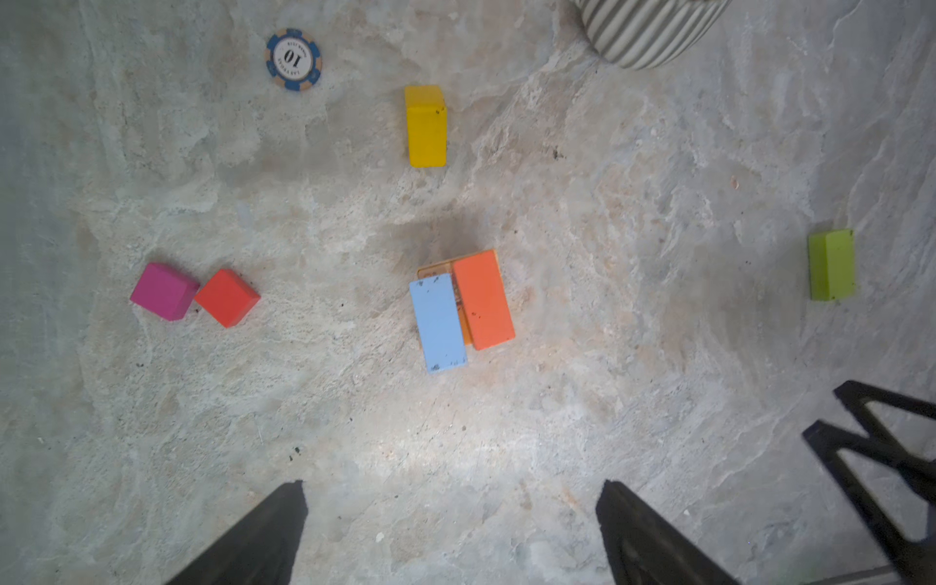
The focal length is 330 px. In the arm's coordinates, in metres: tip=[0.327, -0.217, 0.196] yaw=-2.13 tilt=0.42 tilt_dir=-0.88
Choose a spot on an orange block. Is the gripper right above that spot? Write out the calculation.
Orange block: at (476, 271)
Going straight down, the gripper lands at: (418, 358)
Offset right in the image ≈ 0.038 m
Offset up in the image ≈ 0.067 m
Image right, in the arm's axes = (cos(yaw), sin(yaw)) = (cos(-2.13), sin(-2.13)) = (-0.531, -0.848)
Image up, in the arm's axes = (-sin(yaw), cos(yaw)) = (0.848, -0.531)
Move = offset right × image right + offset up × image up = 0.038 × (-0.531, -0.848) + 0.067 × (0.848, -0.531) = (0.037, -0.068) m
Goal = tip + move = (0.327, -0.217) + (0.037, -0.068) = (0.364, -0.285) m
Distance to move = √(0.037² + (-0.068)²) = 0.077 m
Lined up (within 0.02 m)? 0.077 ≥ 0.02, so no
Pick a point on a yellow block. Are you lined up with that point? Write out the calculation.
Yellow block: at (427, 114)
Going straight down, the gripper lands at: (418, 358)
Offset right in the image ≈ 0.008 m
Offset up in the image ≈ 0.176 m
Image right, in the arm's axes = (cos(yaw), sin(yaw)) = (cos(-2.13), sin(-2.13)) = (-0.531, -0.848)
Image up, in the arm's axes = (-sin(yaw), cos(yaw)) = (0.848, -0.531)
Move = offset right × image right + offset up × image up = 0.008 × (-0.531, -0.848) + 0.176 × (0.848, -0.531) = (0.145, -0.100) m
Goal = tip + move = (0.327, -0.217) + (0.145, -0.100) = (0.472, -0.317) m
Distance to move = √(0.145² + (-0.100)²) = 0.176 m
Lined up (within 0.02 m)? 0.176 ≥ 0.02, so no
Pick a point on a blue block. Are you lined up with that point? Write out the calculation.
Blue block: at (430, 291)
Going straight down, the gripper lands at: (418, 358)
Offset right in the image ≈ 0.007 m
Offset up in the image ≈ 0.055 m
Image right, in the arm's axes = (cos(yaw), sin(yaw)) = (cos(-2.13), sin(-2.13)) = (-0.531, -0.848)
Image up, in the arm's axes = (-sin(yaw), cos(yaw)) = (0.848, -0.531)
Move = offset right × image right + offset up × image up = 0.007 × (-0.531, -0.848) + 0.055 × (0.848, -0.531) = (0.043, -0.035) m
Goal = tip + move = (0.327, -0.217) + (0.043, -0.035) = (0.370, -0.252) m
Distance to move = √(0.043² + (-0.035)²) = 0.055 m
Lined up (within 0.02 m)? 0.055 ≥ 0.02, so no
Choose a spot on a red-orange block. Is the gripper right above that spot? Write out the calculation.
Red-orange block: at (225, 297)
Going straight down, the gripper lands at: (418, 358)
Offset right in the image ≈ -0.142 m
Offset up in the image ≈ 0.052 m
Image right, in the arm's axes = (cos(yaw), sin(yaw)) = (cos(-2.13), sin(-2.13)) = (-0.531, -0.848)
Image up, in the arm's axes = (-sin(yaw), cos(yaw)) = (0.848, -0.531)
Move = offset right × image right + offset up × image up = -0.142 × (-0.531, -0.848) + 0.052 × (0.848, -0.531) = (0.119, 0.093) m
Goal = tip + move = (0.327, -0.217) + (0.119, 0.093) = (0.446, -0.124) m
Distance to move = √(0.119² + 0.093²) = 0.151 m
Lined up (within 0.02 m)? 0.151 ≥ 0.02, so no
